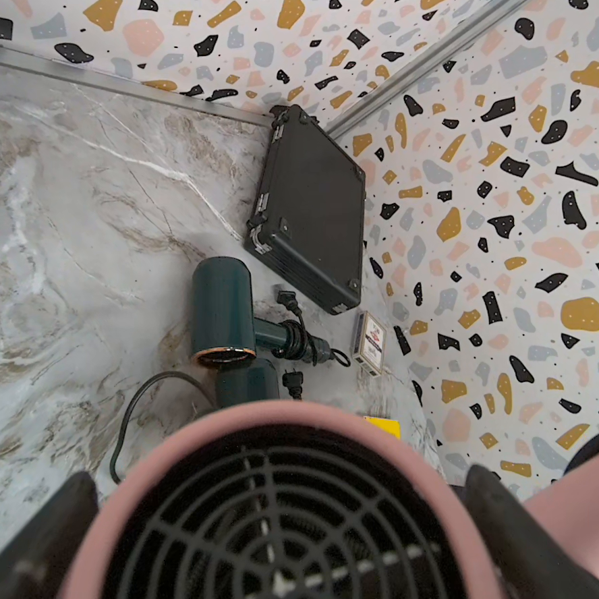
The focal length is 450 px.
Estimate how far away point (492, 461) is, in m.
0.82
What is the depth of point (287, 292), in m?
0.66
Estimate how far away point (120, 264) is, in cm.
51.2
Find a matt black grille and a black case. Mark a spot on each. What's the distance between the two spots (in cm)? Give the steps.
Matt black grille: pixel (285, 530), depth ≈ 7.0 cm
Black case: pixel (308, 212), depth ≈ 69.7 cm
Gap in the image plane ≈ 8.6 cm
Depth gap = 69.7 - 7.0 = 62.7 cm
Distance = √(gap in the image plane² + depth gap²) = √(8.6² + 62.7²) = 63.3 cm
